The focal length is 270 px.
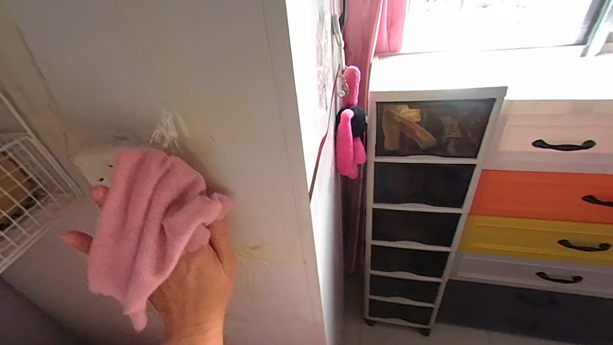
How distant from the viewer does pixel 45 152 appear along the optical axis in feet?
0.912

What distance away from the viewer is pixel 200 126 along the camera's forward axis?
23.2cm

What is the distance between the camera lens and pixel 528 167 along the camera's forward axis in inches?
27.22

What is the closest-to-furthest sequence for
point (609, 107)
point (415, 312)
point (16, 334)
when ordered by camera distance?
1. point (16, 334)
2. point (609, 107)
3. point (415, 312)

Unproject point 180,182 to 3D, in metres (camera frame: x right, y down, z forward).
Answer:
(-0.104, 0.008, 0.224)

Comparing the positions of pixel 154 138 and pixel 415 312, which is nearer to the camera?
pixel 154 138

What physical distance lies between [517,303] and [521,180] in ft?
1.960

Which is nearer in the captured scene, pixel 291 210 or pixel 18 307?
pixel 291 210

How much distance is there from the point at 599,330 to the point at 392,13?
1.385 meters

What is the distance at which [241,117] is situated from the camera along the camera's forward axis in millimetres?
223

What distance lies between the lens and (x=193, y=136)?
0.237m

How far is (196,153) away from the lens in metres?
0.249

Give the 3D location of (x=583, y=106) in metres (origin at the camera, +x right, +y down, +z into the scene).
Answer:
(0.610, -0.145, 0.594)

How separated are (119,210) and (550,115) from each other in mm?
830

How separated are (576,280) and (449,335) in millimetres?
559

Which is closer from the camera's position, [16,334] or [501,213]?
[16,334]

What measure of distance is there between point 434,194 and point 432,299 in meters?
0.532

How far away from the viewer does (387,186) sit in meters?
0.764

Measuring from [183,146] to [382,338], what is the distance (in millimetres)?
1313

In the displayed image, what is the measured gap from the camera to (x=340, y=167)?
0.583 meters

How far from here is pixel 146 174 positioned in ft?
0.696

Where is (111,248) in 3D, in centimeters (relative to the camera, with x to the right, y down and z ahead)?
(-15.1, 5.9, 20.9)

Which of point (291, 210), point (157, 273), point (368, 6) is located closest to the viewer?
point (157, 273)
